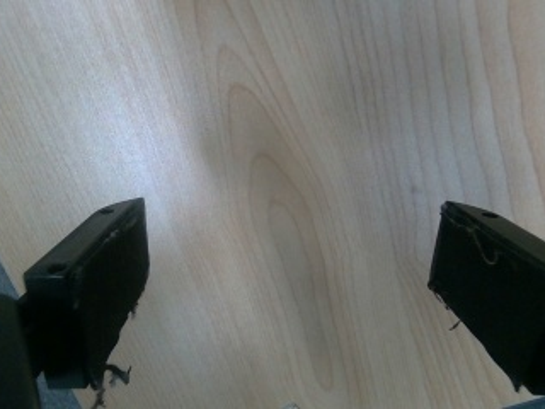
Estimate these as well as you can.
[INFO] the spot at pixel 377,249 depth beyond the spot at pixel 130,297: 9cm.
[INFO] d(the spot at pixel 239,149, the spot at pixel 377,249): 8cm.
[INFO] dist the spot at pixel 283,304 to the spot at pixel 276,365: 3cm.
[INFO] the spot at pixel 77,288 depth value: 6cm.
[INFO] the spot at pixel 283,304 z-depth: 18cm.
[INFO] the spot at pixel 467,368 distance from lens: 20cm.
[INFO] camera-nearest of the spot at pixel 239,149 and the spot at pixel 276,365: The spot at pixel 239,149.
